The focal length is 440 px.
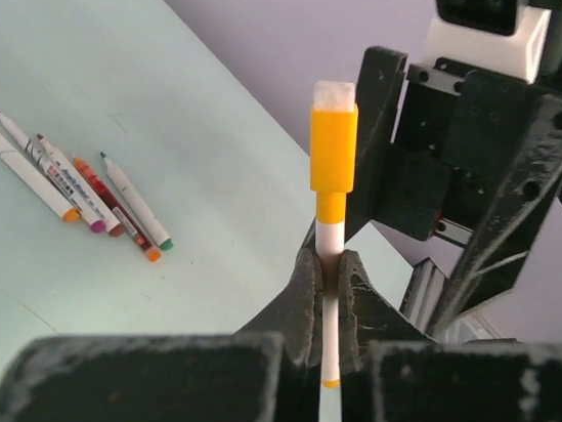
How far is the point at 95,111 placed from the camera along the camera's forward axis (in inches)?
18.43

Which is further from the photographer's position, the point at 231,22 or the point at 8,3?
the point at 231,22

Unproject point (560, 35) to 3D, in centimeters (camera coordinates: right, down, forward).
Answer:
(15.7, -9.9, 22.7)

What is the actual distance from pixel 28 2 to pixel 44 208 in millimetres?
262

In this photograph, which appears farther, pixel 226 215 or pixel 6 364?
pixel 226 215

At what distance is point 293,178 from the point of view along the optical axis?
61.5 cm

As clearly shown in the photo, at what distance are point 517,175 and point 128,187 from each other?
0.343m

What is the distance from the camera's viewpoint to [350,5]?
60.4cm

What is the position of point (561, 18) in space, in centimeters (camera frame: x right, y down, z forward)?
(15.5, -10.6, 22.2)

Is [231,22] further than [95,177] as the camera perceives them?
Yes

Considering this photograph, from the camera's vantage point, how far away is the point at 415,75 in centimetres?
22.6

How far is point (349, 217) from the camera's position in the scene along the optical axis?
228 mm

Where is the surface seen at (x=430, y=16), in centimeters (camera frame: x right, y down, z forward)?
(20.0, -26.0, 56.5)

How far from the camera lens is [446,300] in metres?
0.173

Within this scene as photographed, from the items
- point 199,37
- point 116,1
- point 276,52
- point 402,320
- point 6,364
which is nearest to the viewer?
point 402,320

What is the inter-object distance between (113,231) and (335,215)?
30.9 centimetres

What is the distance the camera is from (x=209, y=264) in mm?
442

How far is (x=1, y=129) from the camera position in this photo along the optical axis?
396 millimetres

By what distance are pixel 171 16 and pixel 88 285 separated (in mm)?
454

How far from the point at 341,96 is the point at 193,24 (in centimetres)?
67.4

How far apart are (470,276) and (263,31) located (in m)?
0.591

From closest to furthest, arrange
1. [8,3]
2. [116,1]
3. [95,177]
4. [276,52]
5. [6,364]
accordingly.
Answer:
[6,364] → [95,177] → [8,3] → [116,1] → [276,52]

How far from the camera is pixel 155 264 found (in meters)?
0.407
